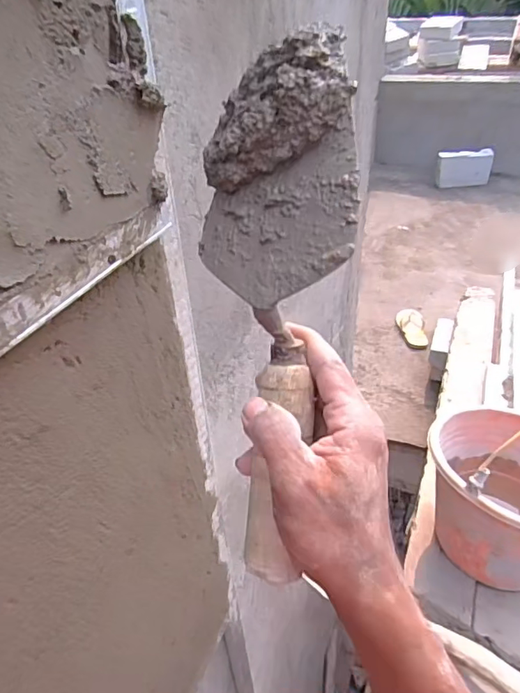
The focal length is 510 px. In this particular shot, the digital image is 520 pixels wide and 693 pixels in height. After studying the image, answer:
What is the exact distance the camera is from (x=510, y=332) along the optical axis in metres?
1.549

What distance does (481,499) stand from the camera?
730mm

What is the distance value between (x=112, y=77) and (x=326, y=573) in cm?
34.6

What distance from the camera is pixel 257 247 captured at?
264mm

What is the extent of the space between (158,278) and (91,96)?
0.579 feet

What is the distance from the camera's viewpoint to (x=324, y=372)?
0.276 metres

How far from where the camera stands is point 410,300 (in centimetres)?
217.7

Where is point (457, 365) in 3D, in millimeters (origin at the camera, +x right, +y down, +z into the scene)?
(547, 54, 1411)

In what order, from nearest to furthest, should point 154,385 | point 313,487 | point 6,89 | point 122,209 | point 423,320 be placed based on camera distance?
point 313,487 < point 6,89 < point 122,209 < point 154,385 < point 423,320

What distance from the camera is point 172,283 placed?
1.681 ft

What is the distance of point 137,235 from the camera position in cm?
40.5

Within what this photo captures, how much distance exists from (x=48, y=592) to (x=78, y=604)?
59 millimetres

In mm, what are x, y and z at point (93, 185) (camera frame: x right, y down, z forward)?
(-115, -111, 351)

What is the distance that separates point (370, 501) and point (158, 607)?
508 millimetres

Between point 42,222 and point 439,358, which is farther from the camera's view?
point 439,358

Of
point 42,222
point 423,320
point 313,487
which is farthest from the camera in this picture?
point 423,320

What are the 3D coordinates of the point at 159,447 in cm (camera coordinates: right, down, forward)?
(-10.8, 10.8, 54.8)

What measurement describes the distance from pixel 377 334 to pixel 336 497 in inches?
69.20

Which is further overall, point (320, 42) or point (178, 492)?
point (178, 492)

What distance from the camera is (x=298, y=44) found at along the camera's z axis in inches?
9.87

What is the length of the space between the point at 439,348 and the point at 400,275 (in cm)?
78.9

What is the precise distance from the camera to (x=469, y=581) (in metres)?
0.836

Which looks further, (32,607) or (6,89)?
(32,607)
